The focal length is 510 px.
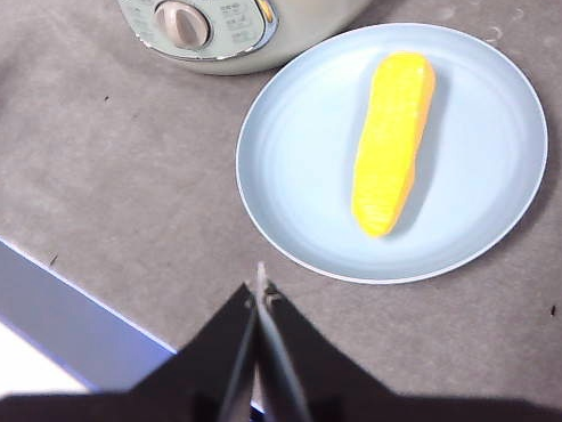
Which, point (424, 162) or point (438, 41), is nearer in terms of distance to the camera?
point (424, 162)

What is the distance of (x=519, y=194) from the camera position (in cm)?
31.8

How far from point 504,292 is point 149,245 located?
243 mm

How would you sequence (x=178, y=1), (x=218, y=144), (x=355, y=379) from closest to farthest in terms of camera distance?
(x=355, y=379) < (x=178, y=1) < (x=218, y=144)

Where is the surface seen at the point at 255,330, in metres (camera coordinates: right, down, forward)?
(-0.005, 0.026, 0.113)

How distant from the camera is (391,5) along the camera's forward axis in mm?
429

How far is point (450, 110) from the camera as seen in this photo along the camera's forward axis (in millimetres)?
367

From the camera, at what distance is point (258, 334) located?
114 millimetres

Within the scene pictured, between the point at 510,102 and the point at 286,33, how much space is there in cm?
16.1

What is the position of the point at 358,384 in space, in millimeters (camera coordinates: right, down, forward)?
(12, 28, 84)

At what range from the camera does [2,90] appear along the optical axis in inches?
20.08

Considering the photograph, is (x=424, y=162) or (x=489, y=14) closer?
(x=424, y=162)

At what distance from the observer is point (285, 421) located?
92 millimetres

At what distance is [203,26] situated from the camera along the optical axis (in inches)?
13.81

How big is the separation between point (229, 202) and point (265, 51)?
11.6 centimetres

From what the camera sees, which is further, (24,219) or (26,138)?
(26,138)

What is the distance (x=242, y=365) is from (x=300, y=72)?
1.078ft

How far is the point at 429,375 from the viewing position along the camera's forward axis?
11.81 inches

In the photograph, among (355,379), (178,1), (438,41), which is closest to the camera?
(355,379)

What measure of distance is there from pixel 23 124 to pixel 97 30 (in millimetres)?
123

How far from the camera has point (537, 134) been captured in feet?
1.07

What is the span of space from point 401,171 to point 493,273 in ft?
0.26

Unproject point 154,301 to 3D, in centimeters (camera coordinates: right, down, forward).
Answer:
(-9.0, 6.4, 36.4)
